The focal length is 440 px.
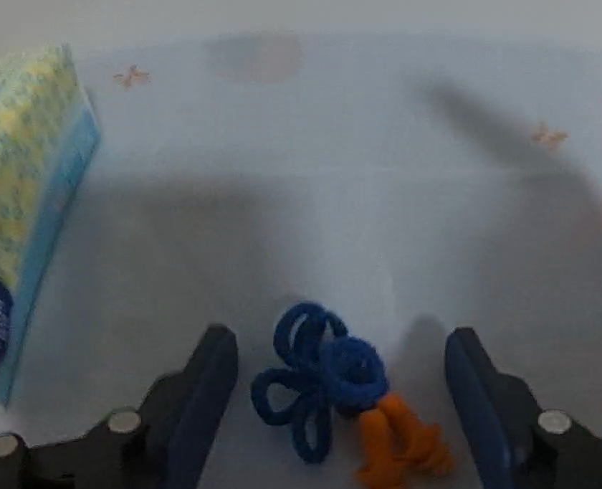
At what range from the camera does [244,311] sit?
12.4 centimetres

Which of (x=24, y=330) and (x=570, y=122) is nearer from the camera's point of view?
(x=24, y=330)

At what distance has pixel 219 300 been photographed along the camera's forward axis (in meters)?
0.127

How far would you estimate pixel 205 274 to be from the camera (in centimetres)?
13.2

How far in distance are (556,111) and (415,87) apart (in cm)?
7.5

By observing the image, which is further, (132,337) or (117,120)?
(117,120)

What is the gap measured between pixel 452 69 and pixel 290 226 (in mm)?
131

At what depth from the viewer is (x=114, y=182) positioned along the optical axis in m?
0.154

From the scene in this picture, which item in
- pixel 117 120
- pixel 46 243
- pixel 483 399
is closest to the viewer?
pixel 483 399

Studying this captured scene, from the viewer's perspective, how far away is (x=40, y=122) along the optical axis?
11.6 centimetres

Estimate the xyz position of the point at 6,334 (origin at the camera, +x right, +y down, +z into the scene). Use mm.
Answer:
(-87, 27, 106)

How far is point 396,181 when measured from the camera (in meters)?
0.155

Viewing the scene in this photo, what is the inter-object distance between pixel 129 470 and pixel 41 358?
0.209 feet

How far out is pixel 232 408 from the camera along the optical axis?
109mm

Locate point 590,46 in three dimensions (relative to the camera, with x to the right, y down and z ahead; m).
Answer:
(0.192, -0.132, 0.225)

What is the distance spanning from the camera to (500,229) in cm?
14.2

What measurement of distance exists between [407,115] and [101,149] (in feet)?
0.425

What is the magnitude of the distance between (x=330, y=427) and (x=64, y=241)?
0.107 m

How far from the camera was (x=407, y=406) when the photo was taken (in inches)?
4.00

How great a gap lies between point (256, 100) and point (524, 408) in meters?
0.157

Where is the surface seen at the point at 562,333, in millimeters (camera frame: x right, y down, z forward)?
(81, 29, 117)

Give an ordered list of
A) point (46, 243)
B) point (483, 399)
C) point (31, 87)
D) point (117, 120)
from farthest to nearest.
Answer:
point (117, 120) > point (46, 243) > point (31, 87) > point (483, 399)
